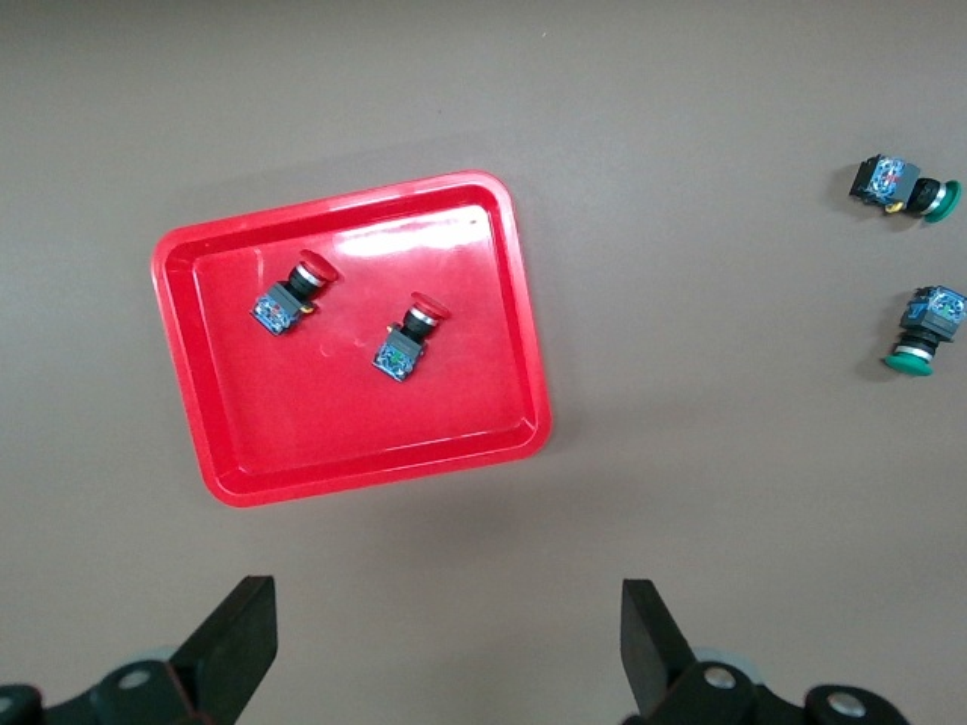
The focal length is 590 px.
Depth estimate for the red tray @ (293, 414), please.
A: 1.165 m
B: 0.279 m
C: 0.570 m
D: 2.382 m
C: 0.570 m
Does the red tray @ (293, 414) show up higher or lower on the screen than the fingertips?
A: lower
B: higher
B: higher
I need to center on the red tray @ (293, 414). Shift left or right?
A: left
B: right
A: left
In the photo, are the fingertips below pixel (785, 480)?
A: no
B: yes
B: yes
